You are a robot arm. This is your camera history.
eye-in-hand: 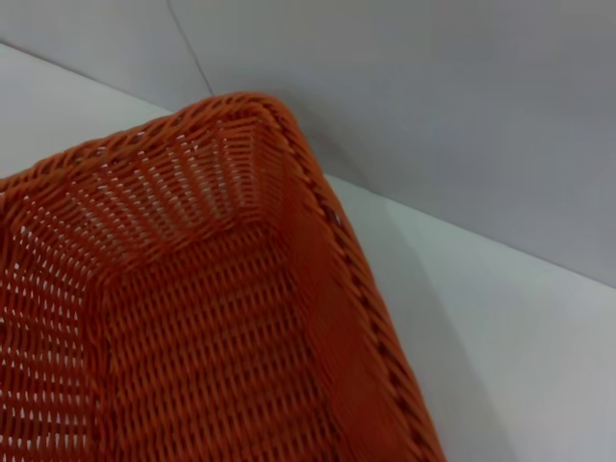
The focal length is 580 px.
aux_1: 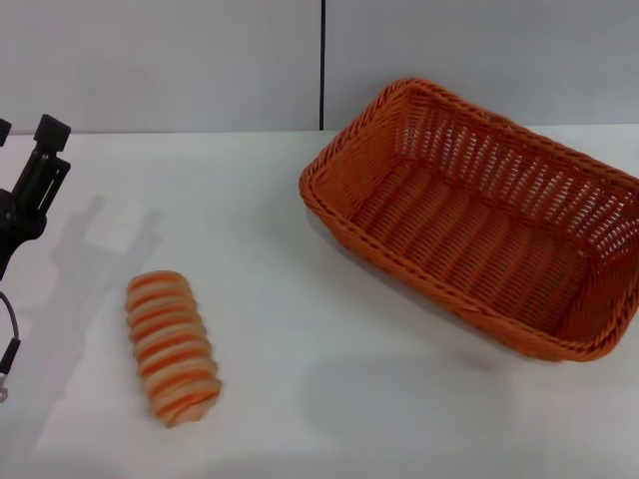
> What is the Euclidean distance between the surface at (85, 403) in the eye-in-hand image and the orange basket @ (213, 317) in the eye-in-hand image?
9.6 centimetres
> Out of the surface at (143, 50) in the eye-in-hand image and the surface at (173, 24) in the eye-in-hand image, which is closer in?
the surface at (173, 24) in the eye-in-hand image
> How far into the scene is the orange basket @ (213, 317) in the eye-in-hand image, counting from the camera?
40.2 centimetres
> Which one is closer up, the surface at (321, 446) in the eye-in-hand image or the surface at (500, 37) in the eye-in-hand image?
the surface at (500, 37) in the eye-in-hand image
